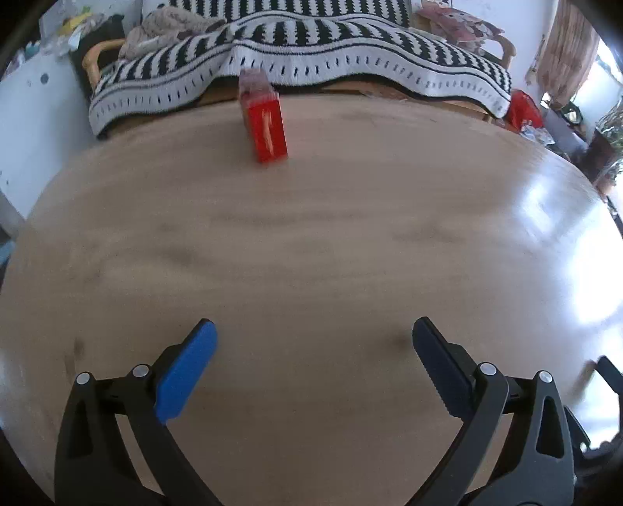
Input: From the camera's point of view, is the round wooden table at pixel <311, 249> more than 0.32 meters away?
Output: No.
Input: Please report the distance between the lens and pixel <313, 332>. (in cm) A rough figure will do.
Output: Approximately 12 centimeters.
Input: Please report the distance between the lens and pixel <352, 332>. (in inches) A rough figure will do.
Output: Approximately 5 inches.
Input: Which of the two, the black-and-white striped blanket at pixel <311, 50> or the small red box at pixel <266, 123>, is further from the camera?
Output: The black-and-white striped blanket.
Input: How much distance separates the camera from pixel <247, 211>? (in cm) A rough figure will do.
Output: Approximately 15 centimeters.
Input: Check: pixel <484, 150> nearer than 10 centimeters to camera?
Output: No.
